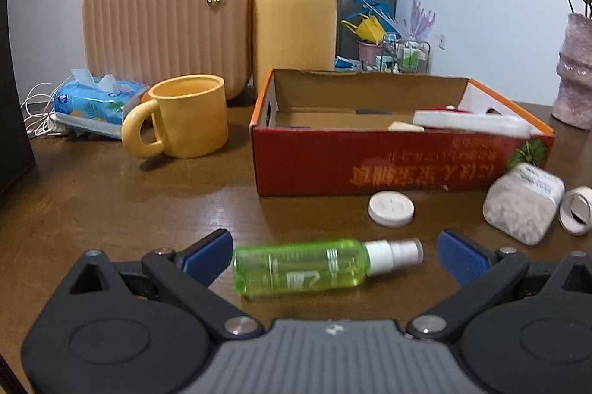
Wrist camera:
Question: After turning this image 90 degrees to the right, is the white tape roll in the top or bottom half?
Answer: bottom

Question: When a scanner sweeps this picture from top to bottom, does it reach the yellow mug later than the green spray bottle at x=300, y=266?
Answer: no

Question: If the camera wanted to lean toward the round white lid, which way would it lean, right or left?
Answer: right

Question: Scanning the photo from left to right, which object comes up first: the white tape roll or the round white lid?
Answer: the round white lid

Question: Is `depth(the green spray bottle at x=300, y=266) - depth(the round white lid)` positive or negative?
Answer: negative

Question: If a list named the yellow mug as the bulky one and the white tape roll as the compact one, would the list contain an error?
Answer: no

